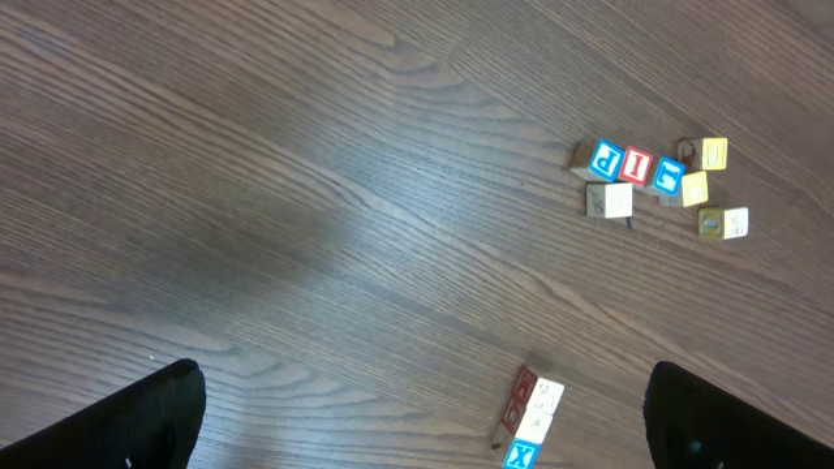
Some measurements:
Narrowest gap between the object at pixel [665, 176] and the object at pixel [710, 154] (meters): 0.020
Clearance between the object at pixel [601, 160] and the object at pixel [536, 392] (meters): 0.184
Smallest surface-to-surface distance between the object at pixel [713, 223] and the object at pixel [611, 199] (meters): 0.111
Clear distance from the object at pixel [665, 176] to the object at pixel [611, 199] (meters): 0.019
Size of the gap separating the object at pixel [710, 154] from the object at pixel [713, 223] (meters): 0.041
